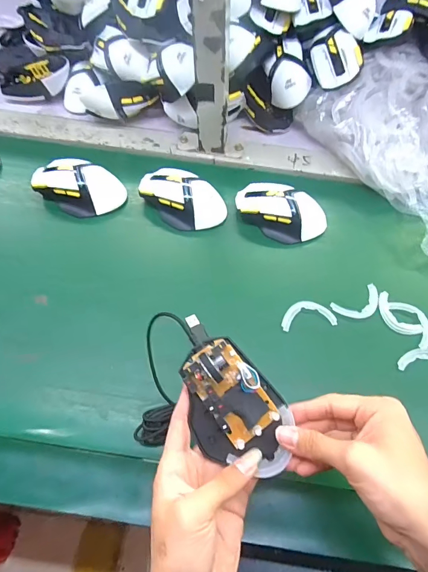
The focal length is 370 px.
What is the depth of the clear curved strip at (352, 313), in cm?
44.2
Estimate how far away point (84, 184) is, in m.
0.464
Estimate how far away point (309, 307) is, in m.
0.424
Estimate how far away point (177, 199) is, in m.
0.465
